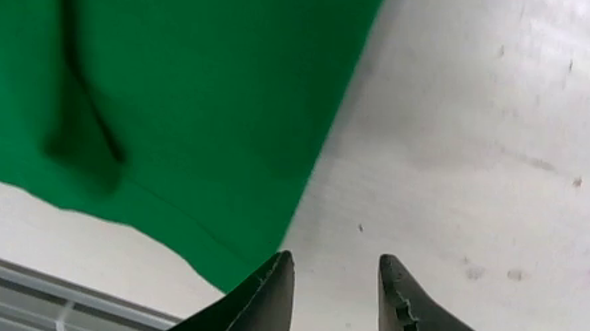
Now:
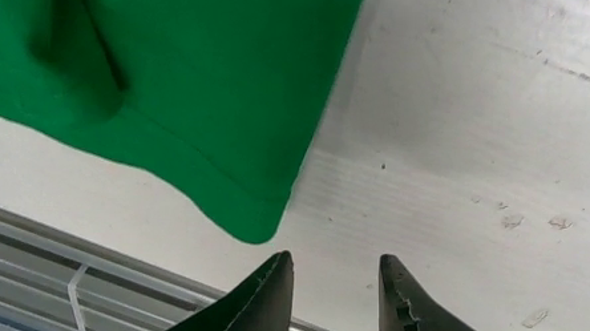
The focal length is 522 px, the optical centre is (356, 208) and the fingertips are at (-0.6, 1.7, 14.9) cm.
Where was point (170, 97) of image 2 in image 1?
[164, 171]
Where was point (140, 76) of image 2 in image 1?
[136, 151]
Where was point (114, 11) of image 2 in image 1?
[114, 99]
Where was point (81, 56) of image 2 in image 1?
[83, 140]
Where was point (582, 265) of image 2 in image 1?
[537, 308]
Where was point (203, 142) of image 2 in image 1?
[193, 209]
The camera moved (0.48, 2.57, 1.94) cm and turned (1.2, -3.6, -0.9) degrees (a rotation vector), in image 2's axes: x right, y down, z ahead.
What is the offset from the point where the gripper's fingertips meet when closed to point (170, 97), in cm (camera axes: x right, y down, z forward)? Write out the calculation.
In image 1: (164, 171)
Lens distortion: small
Without the rotation = (164, 171) rotated by (-1.2, 3.6, 0.9) degrees = (201, 180)
Shift in y = 180 - 97 = 83 px
Pixels from centre = 180 - 208 = -28 px
Depth = (focal length * move down - pixels from centre * move ahead) / shift = (522 * 2.57 - (-28) * 1.94) / 83 = (1341.54 - (-54.32)) / 83 = 1395.86 / 83 = 16.8 cm
Right of the camera = (x - centre x) * depth / focal length = (170 - 356) * 16.8 / 522 = -6.0 cm
Down from the camera = (y - centre y) * depth / focal length = (97 - 208) * 16.8 / 522 = -3.6 cm
From the fingertips = (right, down, depth) - fingertips = (-6.0, -3.6, 16.8) - (-0.6, 1.7, 14.9) = (-5.4, -5.3, 1.9) cm
If I closed now, would that point be between the fingertips? no
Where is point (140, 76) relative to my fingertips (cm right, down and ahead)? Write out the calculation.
In image 1: (136, 151)
Lens distortion: small
Without the rotation = (136, 151) rotated by (-1.2, 3.6, 0.9) degrees = (175, 160)
Shift in y = 160 - 76 = 84 px
Pixels from centre = 160 - 208 = -48 px
Depth = (focal length * move down - pixels from centre * move ahead) / shift = (522 * 2.57 - (-48) * 1.94) / 84 = (1341.54 - (-93.12)) / 84 = 1434.66 / 84 = 17.1 cm
Right of the camera = (x - centre x) * depth / focal length = (140 - 356) * 17.1 / 522 = -7.1 cm
Down from the camera = (y - centre y) * depth / focal length = (76 - 208) * 17.1 / 522 = -4.3 cm
From the fingertips = (right, down, depth) - fingertips = (-7.1, -4.3, 17.1) - (-0.6, 1.7, 14.9) = (-6.5, -6.0, 2.2) cm
If I closed now, would that point be between the fingertips? no
